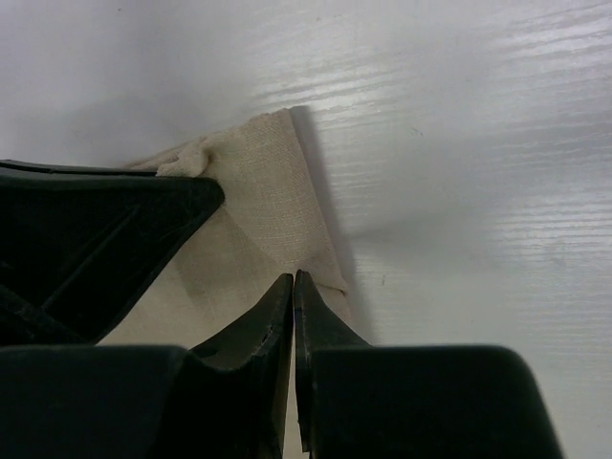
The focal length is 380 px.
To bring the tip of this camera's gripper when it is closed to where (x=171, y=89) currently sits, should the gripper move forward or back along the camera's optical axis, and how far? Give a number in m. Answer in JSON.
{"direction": "forward", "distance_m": 0.022}

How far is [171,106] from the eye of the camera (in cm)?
17.4

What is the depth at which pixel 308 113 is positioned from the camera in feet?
0.511

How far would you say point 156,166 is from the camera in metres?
0.184

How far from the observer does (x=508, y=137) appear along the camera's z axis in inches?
5.36

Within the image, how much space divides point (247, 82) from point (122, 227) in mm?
77

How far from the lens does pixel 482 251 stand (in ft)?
0.503

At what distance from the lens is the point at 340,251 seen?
0.567ft

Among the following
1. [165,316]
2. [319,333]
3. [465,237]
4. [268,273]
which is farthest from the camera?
[165,316]

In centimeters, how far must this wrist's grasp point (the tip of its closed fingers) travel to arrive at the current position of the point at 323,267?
2.5

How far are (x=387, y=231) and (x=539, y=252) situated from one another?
0.059 metres

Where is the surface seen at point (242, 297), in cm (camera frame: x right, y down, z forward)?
(-3.4, 3.4, 19.6)

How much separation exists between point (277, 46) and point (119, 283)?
11.0 centimetres

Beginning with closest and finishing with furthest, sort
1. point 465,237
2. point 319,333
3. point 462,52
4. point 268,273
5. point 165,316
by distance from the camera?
1. point 319,333
2. point 462,52
3. point 465,237
4. point 268,273
5. point 165,316

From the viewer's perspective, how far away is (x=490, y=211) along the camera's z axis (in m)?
0.147

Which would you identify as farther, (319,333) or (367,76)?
(367,76)

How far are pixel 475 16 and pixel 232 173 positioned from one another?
0.109 metres

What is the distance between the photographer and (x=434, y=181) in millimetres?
149

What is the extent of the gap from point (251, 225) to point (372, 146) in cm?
6.4

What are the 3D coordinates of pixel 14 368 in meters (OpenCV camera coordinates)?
(-0.026, 0.012, 0.033)

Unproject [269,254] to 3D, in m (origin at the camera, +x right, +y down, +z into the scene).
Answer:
(-0.018, 0.011, 0.177)

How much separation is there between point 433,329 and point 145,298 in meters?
0.160

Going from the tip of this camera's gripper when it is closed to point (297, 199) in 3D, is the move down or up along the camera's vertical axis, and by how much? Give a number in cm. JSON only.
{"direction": "up", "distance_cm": 3.3}

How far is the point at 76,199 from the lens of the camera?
0.129 meters

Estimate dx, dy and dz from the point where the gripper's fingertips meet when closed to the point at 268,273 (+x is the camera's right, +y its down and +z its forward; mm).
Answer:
(-14, 1, 34)

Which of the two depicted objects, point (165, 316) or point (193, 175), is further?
point (165, 316)

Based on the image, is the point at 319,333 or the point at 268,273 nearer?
the point at 319,333
